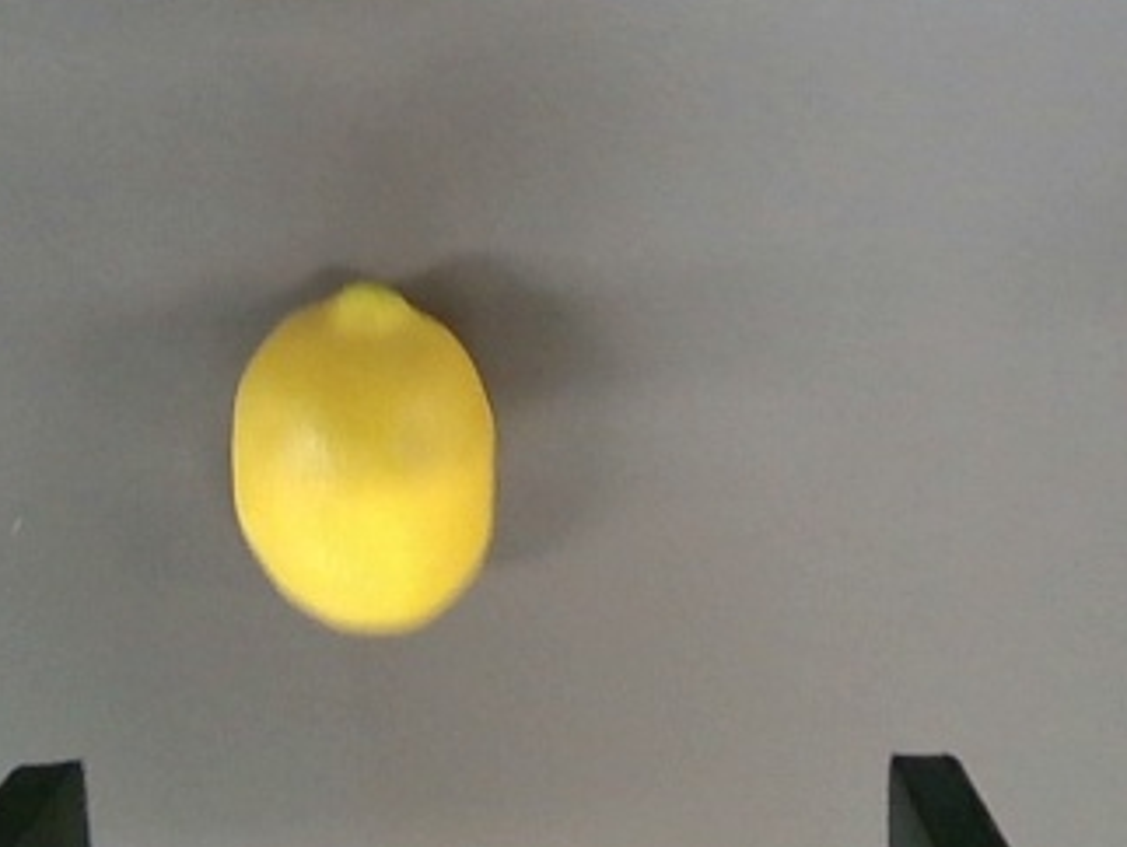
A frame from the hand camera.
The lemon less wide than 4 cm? no
